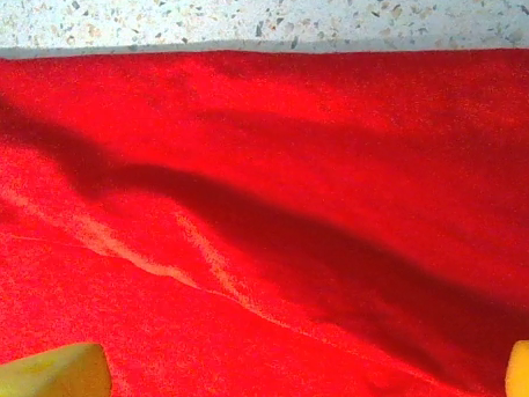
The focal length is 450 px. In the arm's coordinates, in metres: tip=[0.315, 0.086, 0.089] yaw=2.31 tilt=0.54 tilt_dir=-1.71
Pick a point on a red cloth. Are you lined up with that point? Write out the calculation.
Red cloth: pixel (307, 250)
Spot straight below the gripper: (376, 288)
Gap right in the picture ≈ -0.025 m
Gap up in the picture ≈ 0.012 m
Picture right, in the arm's axes = (cos(yaw), sin(yaw)) = (cos(2.31), sin(2.31)) = (-0.674, 0.739)
Picture up, in the arm's axes = (-sin(yaw), cos(yaw)) = (-0.739, -0.674)
Move = gap right × picture right + gap up × picture up = -0.025 × (-0.674, 0.739) + 0.012 × (-0.739, -0.674) = (0.008, -0.027) m
Goal = tip + move = (0.315, 0.086) + (0.008, -0.027) = (0.323, 0.059) m
Distance to move = √(0.008² + (-0.027)²) = 0.028 m
Lined up (within 0.02 m)? 0.028 ≥ 0.02, so no
